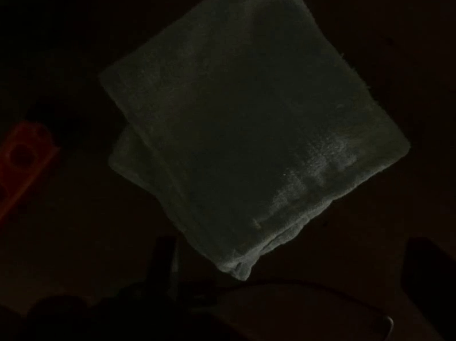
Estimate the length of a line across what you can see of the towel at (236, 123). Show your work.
Actual span ≈ 19.6 cm
Edge pixels: (166, 28), (308, 220)
Span in the image = √((308 - 166)² + (220 - 28)²) = 239 px
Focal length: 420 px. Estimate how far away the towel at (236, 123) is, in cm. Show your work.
Distance from the camera = focal length · actual span / span in the image = 420 · 19.6 / 239 = 34.4 cm
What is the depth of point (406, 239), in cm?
41.2
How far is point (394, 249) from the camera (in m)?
0.42
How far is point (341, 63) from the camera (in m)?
0.33
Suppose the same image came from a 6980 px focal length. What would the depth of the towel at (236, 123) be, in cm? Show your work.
Distance from the camera = focal length · actual span / span in the image = 6980 · 19.6 / 239 = 572.4 cm
